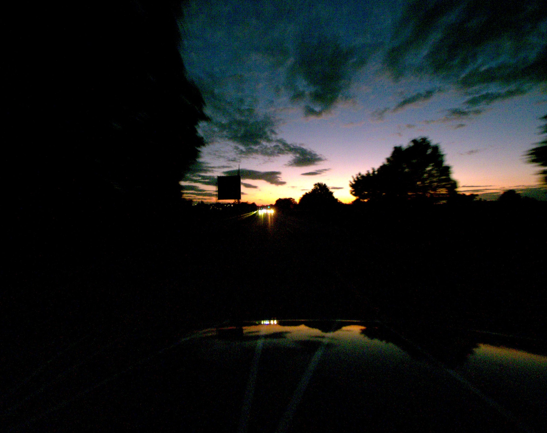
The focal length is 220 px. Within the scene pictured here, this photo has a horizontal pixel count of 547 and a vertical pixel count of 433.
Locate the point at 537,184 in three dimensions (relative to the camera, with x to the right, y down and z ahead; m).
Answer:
(21.07, -2.64, 17.95)

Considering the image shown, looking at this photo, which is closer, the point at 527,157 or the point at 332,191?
the point at 527,157

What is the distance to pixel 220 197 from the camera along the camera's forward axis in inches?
1316

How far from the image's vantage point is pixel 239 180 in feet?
108

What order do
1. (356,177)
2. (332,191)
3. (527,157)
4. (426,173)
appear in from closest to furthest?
(527,157)
(426,173)
(356,177)
(332,191)

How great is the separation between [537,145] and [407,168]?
15.2m

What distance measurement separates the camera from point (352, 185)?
44.2m

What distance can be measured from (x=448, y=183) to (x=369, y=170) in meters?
12.4

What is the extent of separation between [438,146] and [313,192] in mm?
50335

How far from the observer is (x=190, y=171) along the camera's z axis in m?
12.9

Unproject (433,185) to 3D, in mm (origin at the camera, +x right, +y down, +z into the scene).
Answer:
(20356, -4115, 28231)

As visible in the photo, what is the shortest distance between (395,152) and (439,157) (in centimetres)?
526

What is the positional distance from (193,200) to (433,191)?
30278mm

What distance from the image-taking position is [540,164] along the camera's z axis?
614 inches

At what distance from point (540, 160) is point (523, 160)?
2083mm

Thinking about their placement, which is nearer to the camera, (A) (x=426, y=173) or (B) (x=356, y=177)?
(A) (x=426, y=173)

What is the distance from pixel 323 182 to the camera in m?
79.6

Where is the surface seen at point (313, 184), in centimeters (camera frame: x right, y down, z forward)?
(1458, -1207, 7950)

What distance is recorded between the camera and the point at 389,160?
32.6 meters

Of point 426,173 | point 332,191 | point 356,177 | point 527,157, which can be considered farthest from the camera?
point 332,191

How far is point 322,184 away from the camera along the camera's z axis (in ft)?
258

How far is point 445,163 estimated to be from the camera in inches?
1140

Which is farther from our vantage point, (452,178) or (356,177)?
(356,177)
